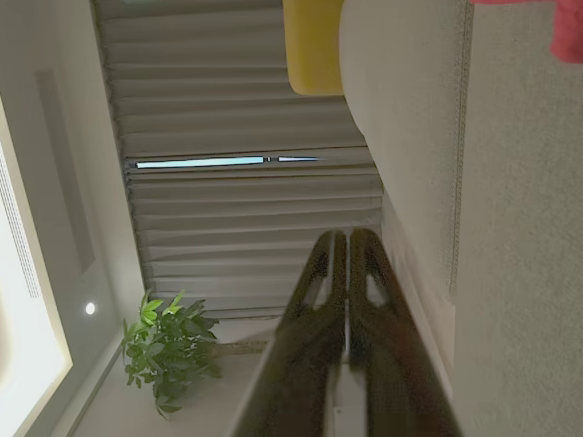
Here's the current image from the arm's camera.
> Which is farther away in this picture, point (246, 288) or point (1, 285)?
point (246, 288)
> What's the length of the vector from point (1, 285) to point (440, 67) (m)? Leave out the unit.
3.40
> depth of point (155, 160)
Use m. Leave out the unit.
3.90
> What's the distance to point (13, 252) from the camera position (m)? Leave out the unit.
3.36
